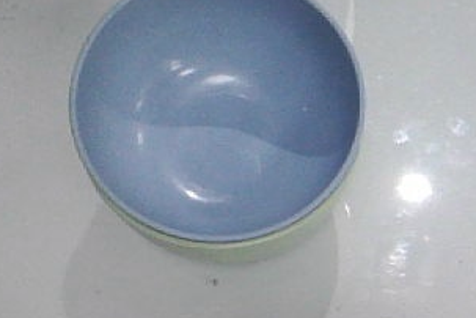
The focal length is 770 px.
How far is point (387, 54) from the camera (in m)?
0.467
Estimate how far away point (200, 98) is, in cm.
41.7
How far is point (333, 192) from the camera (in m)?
0.353
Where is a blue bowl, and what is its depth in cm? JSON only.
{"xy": [216, 87], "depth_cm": 41.9}
